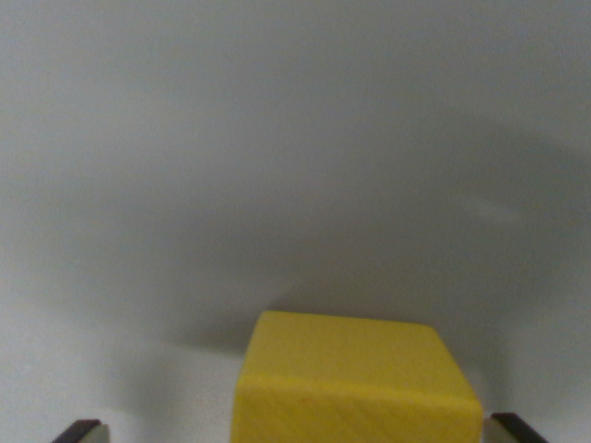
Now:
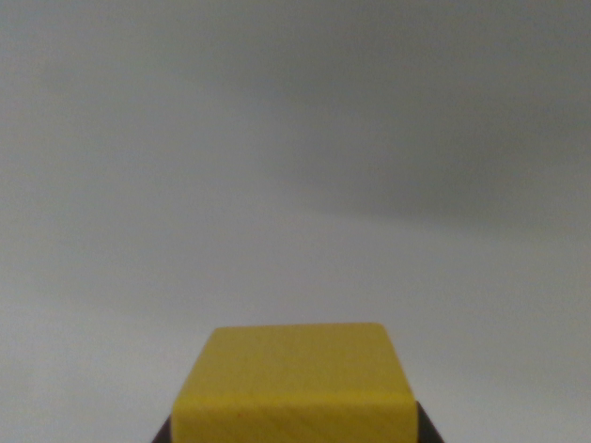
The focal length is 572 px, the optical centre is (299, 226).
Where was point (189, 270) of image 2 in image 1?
[81, 263]
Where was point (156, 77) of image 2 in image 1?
out of view
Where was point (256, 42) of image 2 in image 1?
out of view
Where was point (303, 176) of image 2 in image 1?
[295, 81]
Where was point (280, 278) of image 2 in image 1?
[253, 279]
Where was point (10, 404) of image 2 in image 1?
out of view
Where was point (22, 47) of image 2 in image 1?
out of view
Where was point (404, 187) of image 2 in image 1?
[492, 102]
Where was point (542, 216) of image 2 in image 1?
out of view
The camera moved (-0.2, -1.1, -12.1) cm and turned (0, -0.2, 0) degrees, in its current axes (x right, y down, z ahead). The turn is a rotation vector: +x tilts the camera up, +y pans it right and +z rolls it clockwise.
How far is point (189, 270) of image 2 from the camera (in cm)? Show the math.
Same point in image 1: (81, 263)
Lens distortion: small
Without the rotation = (81, 263) rotated by (0, 0.2, 0) degrees = (83, 263)
Shift in x = 83 − 189 = -106 px
Pixels from centre = 83 − 299 = -216 px
Depth = (focal length × move right − pixels from centre × move ahead) ÷ shift = (572 × (-0.2) − (-216) × (-12.1)) ÷ (-106) = (-114.4 − 2613.6) ÷ (-106) = -2728 ÷ (-106) = 25.7 cm
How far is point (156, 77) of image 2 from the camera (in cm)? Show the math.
Same point in image 1: out of view, so can't triangulate
Depth by eye ≈ 24.7 cm
